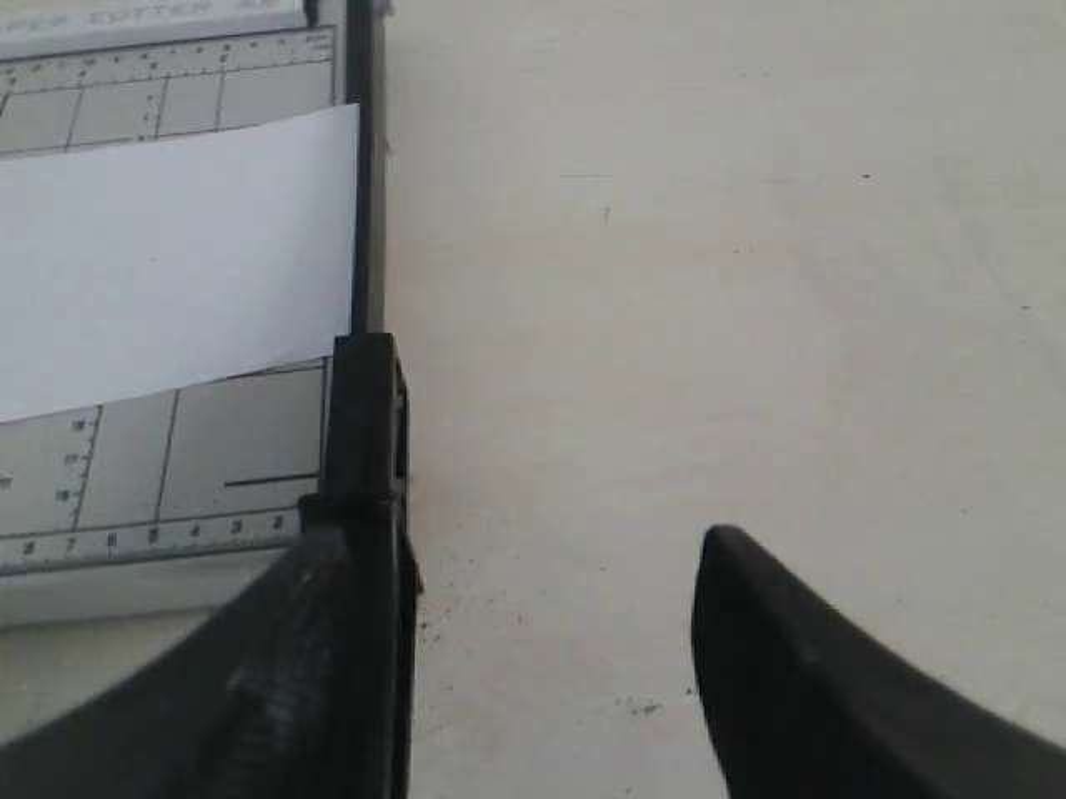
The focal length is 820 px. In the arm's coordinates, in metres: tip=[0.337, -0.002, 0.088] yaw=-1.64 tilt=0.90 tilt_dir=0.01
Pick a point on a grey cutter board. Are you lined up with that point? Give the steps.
Grey cutter board: at (150, 503)
Spot straight below the gripper: (558, 702)
Offset right in the image ≈ -0.098 m
Offset up in the image ≈ 0.040 m
Image right, in the arm's axes = (cos(yaw), sin(yaw)) = (cos(-1.64), sin(-1.64)) = (-0.069, -0.998)
Image up, in the arm's axes = (-sin(yaw), cos(yaw)) = (0.998, -0.069)
Move = offset right * image right + offset up * image up = -0.098 * (-0.069, -0.998) + 0.040 * (0.998, -0.069) = (0.047, 0.095) m
New position = tip + move = (0.337, -0.002) + (0.047, 0.095) = (0.384, 0.093) m
Distance to move = sqrt(0.047^2 + 0.095^2) = 0.106 m
Lined up (within 0.02 m)? 0.106 >= 0.02, so no
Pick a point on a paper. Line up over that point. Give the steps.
Paper: at (187, 262)
Spot straight below the gripper: (558, 702)
Offset right in the image ≈ -0.106 m
Offset up in the image ≈ 0.117 m
Image right, in the arm's axes = (cos(yaw), sin(yaw)) = (cos(-1.64), sin(-1.64)) = (-0.069, -0.998)
Image up, in the arm's axes = (-sin(yaw), cos(yaw)) = (0.998, -0.069)
Move = offset right * image right + offset up * image up = -0.106 * (-0.069, -0.998) + 0.117 * (0.998, -0.069) = (0.124, 0.098) m
New position = tip + move = (0.337, -0.002) + (0.124, 0.098) = (0.461, 0.096) m
Distance to move = sqrt(0.124^2 + 0.098^2) = 0.158 m
Lined up to begin with (within 0.02 m)? 0.158 >= 0.02, so no
